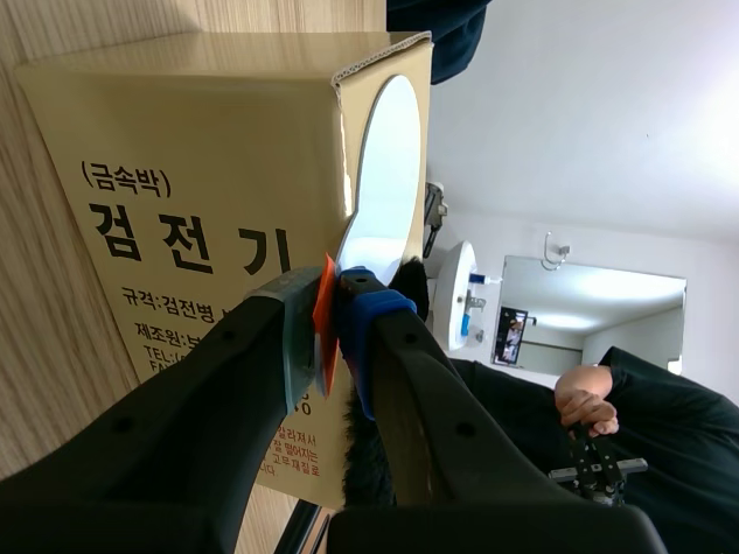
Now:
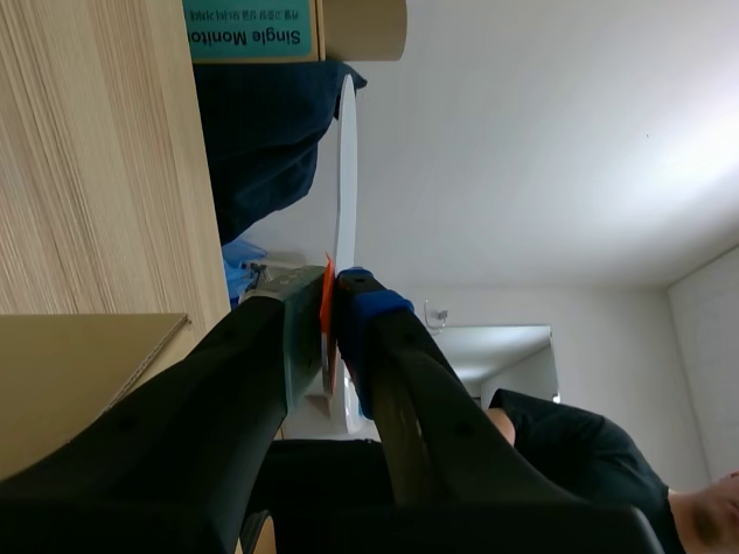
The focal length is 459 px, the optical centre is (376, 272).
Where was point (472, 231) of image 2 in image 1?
[618, 160]
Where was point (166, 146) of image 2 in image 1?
out of view
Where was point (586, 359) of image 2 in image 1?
[722, 324]
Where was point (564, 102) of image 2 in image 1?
out of view
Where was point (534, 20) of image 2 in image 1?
out of view
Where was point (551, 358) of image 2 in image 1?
[680, 318]
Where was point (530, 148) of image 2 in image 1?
[718, 60]
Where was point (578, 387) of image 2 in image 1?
[705, 352]
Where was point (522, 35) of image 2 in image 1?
out of view
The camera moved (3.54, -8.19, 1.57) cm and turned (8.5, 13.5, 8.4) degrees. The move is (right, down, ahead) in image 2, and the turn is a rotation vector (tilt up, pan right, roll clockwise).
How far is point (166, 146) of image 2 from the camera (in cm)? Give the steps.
In image 1: out of view, so can't triangulate
Estimated depth: about 36.7 cm
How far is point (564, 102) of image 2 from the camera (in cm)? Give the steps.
In image 1: out of view, so can't triangulate
Estimated depth: about 123.7 cm
